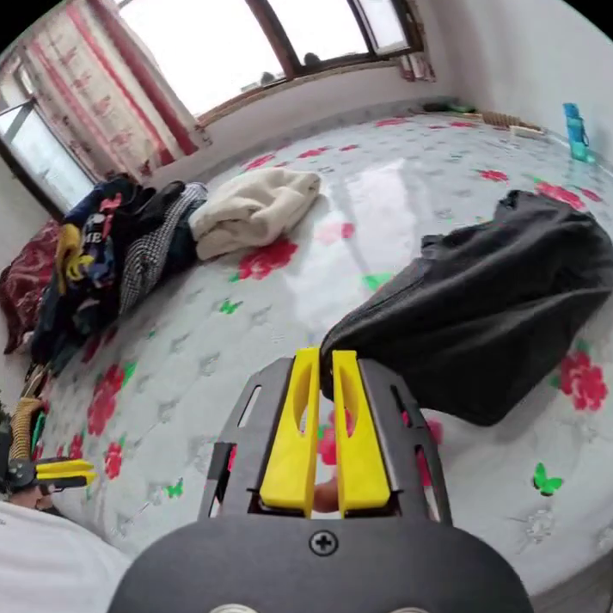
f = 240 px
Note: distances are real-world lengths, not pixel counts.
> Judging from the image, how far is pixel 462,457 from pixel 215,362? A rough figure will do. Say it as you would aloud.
thirty-four centimetres
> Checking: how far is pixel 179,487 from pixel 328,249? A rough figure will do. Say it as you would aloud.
forty-three centimetres
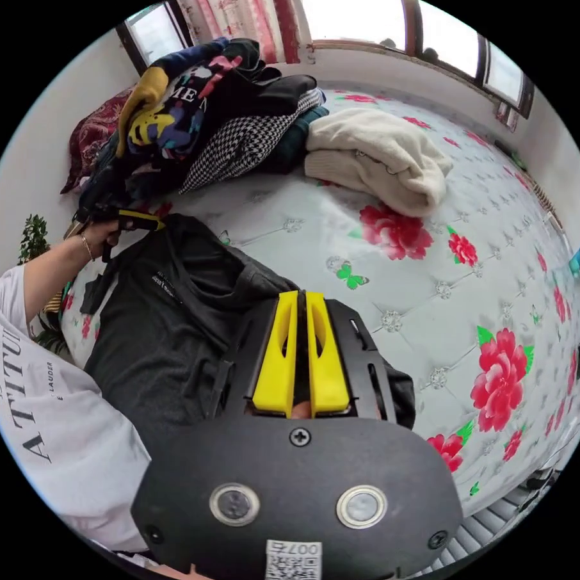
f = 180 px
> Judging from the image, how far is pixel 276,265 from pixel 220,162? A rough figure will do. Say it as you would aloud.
twenty-two centimetres
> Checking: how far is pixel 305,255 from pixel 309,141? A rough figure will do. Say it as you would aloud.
twenty-four centimetres
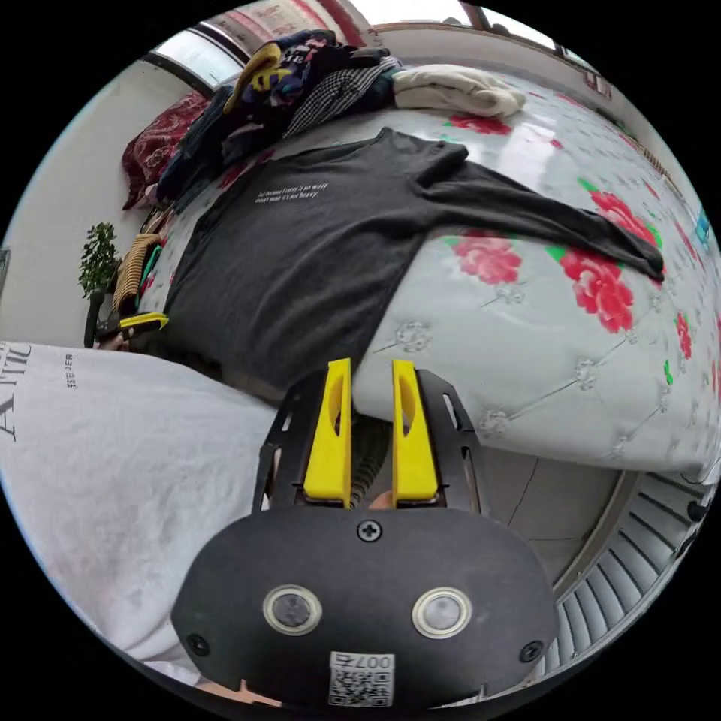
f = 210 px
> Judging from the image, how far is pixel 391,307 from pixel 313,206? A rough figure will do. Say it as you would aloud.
twenty-one centimetres
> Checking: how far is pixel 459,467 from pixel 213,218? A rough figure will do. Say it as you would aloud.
sixty-four centimetres
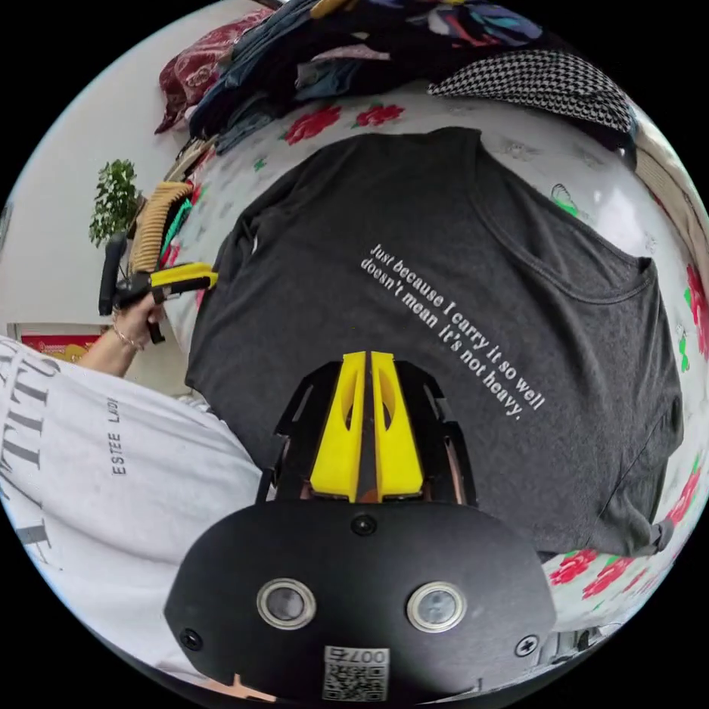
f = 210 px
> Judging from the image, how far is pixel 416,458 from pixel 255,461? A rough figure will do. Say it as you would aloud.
twenty-four centimetres
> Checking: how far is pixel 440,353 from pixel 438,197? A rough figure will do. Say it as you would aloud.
fourteen centimetres
